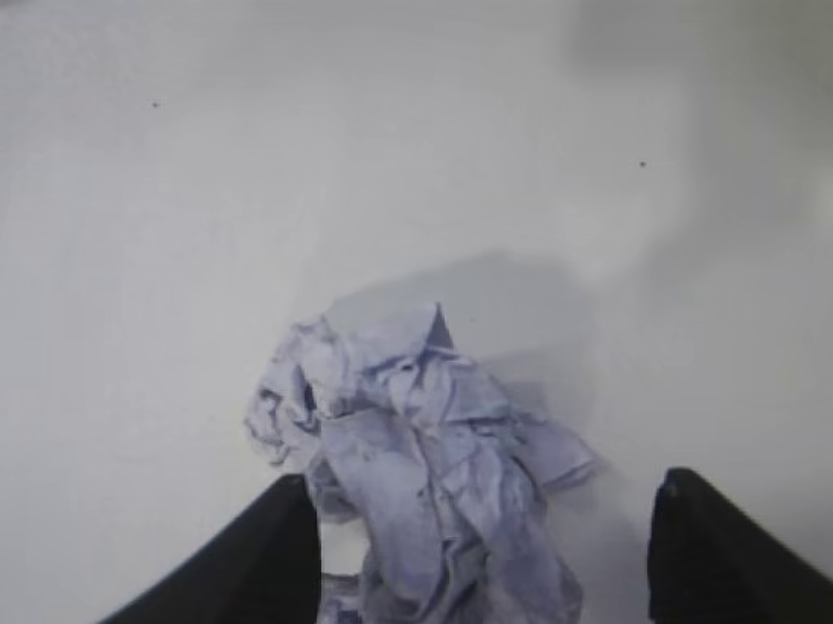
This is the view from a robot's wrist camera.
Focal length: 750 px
Along the viewing direction, how far away is the waste paper at x=425, y=510, in centimeters? Reply in plain English.
The waste paper at x=425, y=510 appears at a camera distance of 11.8cm.
Give the horizontal offset in the image from the fingertips to the waste paper at x=425, y=510. In centimeters, please. Reply in plain English.
Seen from the wrist camera, the waste paper at x=425, y=510 is offset from the fingertips by 0.8cm to the left.
